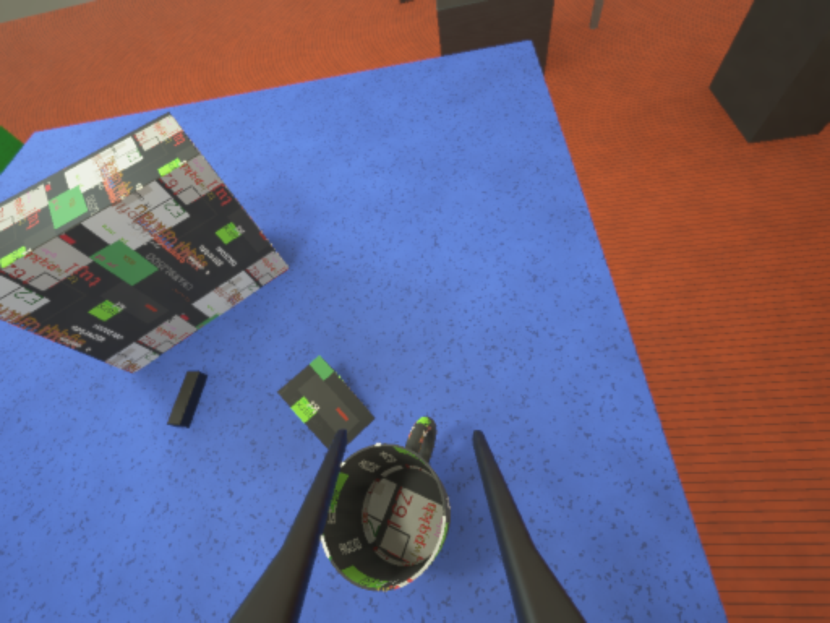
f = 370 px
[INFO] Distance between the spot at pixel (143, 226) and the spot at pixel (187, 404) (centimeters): 16cm
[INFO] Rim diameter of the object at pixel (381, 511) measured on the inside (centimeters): 7cm
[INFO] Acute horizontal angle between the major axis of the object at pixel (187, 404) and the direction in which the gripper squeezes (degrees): 86 deg
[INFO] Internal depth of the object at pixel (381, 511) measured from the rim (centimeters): 8cm
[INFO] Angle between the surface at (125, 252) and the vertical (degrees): 0 deg
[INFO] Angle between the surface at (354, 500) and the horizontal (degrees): 87 deg
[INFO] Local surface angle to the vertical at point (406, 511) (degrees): 90 deg
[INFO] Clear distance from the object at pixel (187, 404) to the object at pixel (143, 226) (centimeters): 5cm
